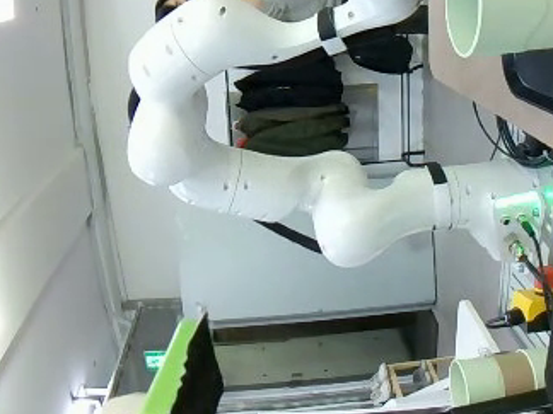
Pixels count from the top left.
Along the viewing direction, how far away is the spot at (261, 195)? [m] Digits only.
1.035
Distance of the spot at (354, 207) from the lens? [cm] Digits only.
97.5
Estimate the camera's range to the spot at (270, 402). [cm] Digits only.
412.4
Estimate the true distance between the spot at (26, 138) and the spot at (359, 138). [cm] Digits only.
239.4
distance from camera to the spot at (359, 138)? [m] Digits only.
4.614
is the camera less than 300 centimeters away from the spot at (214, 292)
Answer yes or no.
no
